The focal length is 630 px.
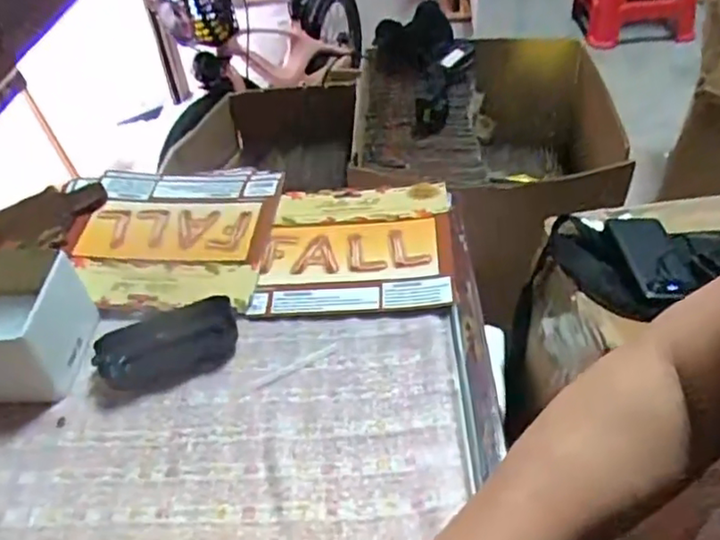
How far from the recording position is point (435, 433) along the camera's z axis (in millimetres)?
440

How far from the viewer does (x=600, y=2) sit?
7.859 ft

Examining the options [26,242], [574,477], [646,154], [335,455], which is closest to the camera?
[574,477]

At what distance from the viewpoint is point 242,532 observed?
40.8 centimetres

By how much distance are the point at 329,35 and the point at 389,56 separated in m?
0.86

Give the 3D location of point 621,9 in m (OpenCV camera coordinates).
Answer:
(1.020, -1.018, 2.450)

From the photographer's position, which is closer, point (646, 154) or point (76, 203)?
point (76, 203)

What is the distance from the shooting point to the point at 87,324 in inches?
20.80

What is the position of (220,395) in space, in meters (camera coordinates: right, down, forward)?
(-0.105, 0.095, 0.480)

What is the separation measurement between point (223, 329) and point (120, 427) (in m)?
0.10

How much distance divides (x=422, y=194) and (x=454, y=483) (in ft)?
0.95

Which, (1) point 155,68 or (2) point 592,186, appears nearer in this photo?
(2) point 592,186

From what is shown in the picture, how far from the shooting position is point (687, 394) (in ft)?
1.09

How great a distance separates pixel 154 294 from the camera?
1.795 ft

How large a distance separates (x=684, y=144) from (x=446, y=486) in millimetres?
1305

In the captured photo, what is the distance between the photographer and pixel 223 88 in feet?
4.89

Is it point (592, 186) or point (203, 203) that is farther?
point (592, 186)

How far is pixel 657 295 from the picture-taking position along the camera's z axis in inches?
28.96

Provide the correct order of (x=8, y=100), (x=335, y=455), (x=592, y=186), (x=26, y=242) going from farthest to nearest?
(x=8, y=100) > (x=592, y=186) > (x=26, y=242) > (x=335, y=455)

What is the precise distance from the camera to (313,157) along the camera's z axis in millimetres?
1543

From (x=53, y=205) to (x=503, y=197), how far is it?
1.904 ft

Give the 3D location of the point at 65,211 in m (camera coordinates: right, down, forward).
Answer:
(-0.289, -0.057, 0.617)

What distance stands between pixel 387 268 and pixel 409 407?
0.444 feet
